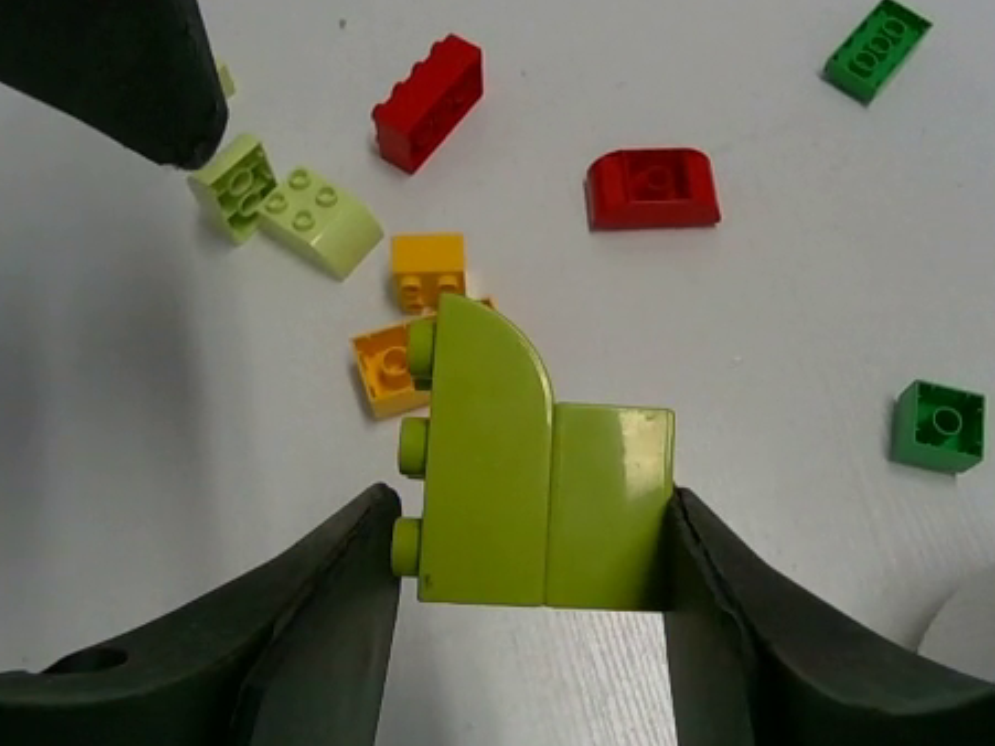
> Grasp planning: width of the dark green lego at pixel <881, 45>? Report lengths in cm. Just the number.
3.1
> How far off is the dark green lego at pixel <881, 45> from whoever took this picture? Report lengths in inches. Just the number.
18.6
